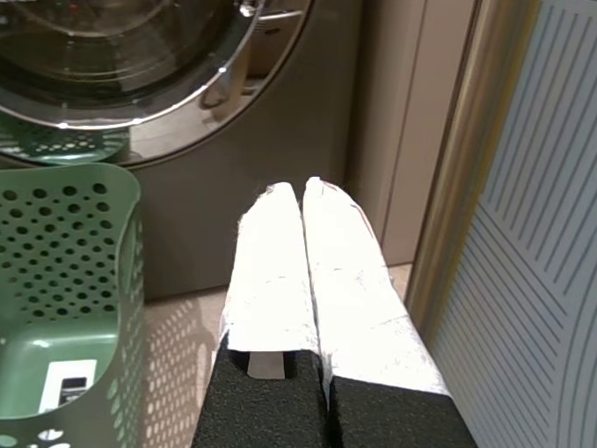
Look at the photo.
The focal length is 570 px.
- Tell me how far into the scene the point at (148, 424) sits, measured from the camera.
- The depth is 30.3 inches.
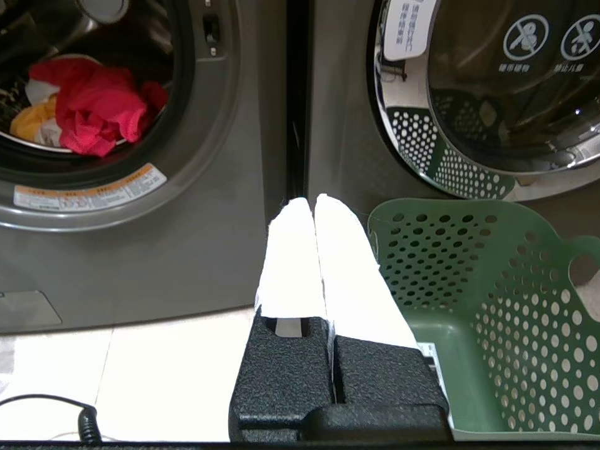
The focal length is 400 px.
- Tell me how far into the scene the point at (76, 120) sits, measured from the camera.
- The depth is 25.8 inches.
